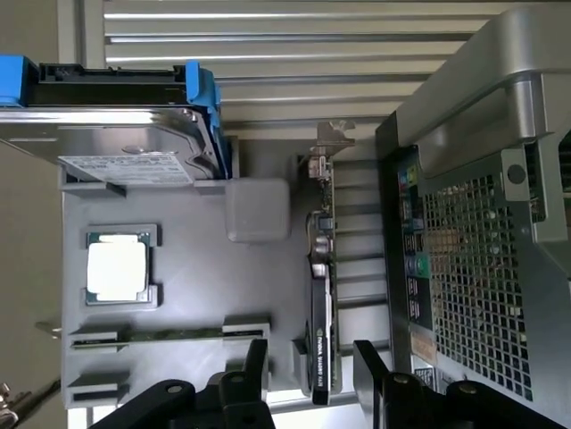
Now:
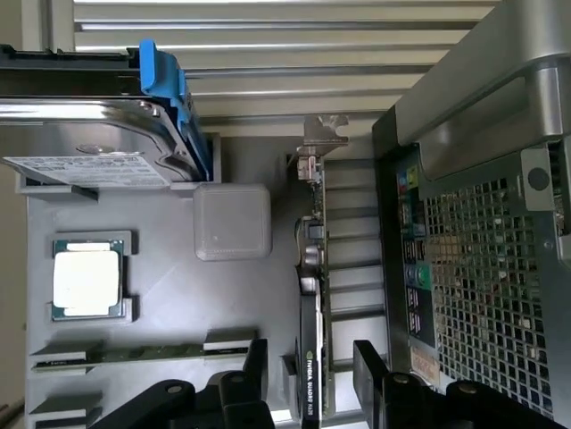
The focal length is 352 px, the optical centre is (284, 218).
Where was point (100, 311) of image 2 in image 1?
[129, 296]
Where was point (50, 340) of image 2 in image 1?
[84, 322]
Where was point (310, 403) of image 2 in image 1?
[320, 375]
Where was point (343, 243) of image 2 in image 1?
[350, 237]
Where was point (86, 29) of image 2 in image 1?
[116, 42]
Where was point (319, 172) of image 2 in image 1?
[329, 170]
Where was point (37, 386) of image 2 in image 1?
[72, 363]
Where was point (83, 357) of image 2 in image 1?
[114, 337]
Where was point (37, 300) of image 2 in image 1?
[72, 286]
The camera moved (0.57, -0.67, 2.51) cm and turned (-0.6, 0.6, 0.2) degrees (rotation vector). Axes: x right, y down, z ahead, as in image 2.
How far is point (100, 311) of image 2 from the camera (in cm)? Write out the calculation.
Same point in image 1: (129, 296)
Lens distortion: small
Corrected for the turn = (129, 296) rotated by (0.6, -0.6, -0.2) degrees = (125, 293)
Disparity in x = 125 - 100 = 25 px
Pixels from centre = 125 - 284 = -159 px
Depth = (focal length × move right - pixels from centre × move ahead) / disparity = (352 × 0.57 - (-159) × 2.51) / 25 = (200.64 - (-399.09)) / 25 = 599.73 / 25 = 24.0 cm
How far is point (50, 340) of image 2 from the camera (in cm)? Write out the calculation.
Same point in image 1: (84, 322)
Lens distortion: small
Corrected for the turn = (84, 322) rotated by (0.6, -0.6, -0.2) degrees = (80, 319)
Disparity in x = 80 - 50 = 30 px
Pixels from centre = 80 - 284 = -204 px
Depth = (focal length × move right - pixels from centre × move ahead) / disparity = (352 × 0.57 - (-204) × 2.51) / 30 = (200.64 - (-512.04)) / 30 = 712.68 / 30 = 23.8 cm
